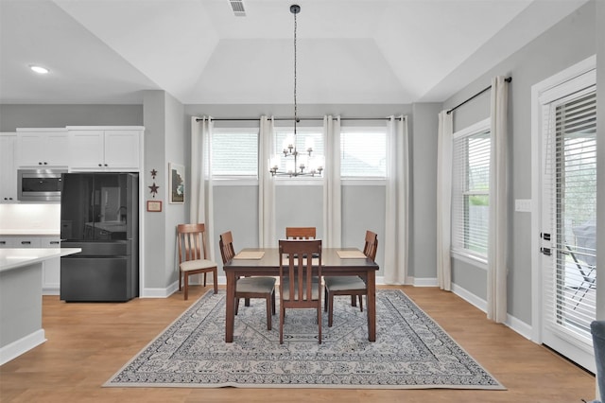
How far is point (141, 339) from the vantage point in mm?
3143

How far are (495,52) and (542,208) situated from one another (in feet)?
5.45

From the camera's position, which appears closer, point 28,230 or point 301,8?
point 301,8

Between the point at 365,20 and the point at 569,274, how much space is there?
138 inches

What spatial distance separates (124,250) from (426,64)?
4524 millimetres

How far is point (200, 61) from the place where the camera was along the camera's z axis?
456 centimetres

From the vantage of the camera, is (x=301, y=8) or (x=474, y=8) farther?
(x=301, y=8)

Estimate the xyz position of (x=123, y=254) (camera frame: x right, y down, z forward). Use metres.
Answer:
(-2.33, 0.69, 4.28)

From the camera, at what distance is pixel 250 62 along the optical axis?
4.76m

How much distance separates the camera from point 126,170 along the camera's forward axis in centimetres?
451

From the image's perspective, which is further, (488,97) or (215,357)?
(488,97)

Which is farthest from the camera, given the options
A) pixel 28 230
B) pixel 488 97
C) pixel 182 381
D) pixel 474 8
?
pixel 28 230

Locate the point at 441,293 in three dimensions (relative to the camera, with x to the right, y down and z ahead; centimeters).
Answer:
(196, 129, 462)

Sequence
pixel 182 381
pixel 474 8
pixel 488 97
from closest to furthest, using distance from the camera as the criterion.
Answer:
pixel 182 381 → pixel 474 8 → pixel 488 97

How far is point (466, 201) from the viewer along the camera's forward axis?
14.7ft

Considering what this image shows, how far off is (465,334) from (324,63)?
386 cm

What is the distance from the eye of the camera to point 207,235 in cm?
511

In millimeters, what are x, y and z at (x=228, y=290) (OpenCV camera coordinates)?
(-678, 816, 3010)

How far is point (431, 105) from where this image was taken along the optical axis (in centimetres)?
508

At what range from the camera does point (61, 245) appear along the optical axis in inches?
167

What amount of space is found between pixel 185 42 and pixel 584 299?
4693mm

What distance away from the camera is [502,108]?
3363 mm

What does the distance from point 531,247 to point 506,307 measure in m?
0.77
